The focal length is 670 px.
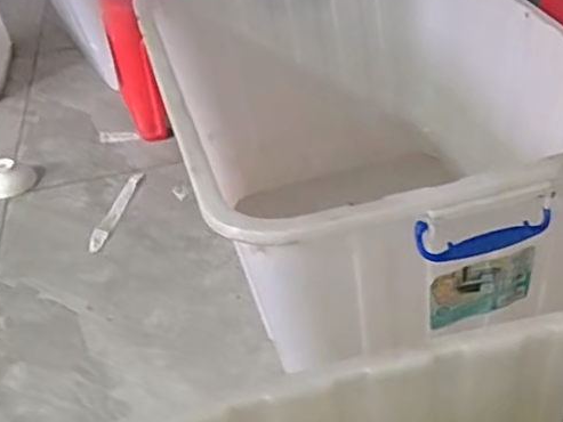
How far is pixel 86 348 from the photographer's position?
4.184 feet

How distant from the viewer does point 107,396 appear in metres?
1.212

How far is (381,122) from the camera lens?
1.484 meters

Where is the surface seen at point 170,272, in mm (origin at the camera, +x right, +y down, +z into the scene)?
(-205, 124, 1408)

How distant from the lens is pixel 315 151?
58.68 inches

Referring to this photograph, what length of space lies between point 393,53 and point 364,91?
0.099 metres

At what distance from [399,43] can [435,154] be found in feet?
0.865

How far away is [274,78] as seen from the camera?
1.411 m

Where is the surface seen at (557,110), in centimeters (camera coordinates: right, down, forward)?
(42.5, -16.1, 99.4)

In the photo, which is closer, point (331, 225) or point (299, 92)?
point (331, 225)

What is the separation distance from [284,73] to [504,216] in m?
0.765

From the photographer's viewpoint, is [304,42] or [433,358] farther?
[304,42]

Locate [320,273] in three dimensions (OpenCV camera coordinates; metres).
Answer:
(0.047, 0.072, 0.786)

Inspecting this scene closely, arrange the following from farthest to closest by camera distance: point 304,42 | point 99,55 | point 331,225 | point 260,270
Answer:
point 99,55 → point 304,42 → point 260,270 → point 331,225

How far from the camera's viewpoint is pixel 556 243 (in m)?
0.838

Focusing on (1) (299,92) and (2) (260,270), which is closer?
(2) (260,270)

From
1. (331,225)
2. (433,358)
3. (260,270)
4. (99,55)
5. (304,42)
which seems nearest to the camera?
(433,358)

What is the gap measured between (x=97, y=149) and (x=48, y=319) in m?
0.564

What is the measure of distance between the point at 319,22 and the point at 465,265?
723mm

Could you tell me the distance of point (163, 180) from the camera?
1.599m

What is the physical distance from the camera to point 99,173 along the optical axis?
5.747 feet

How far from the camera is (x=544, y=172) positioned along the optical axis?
728mm

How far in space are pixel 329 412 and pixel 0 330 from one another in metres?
0.878
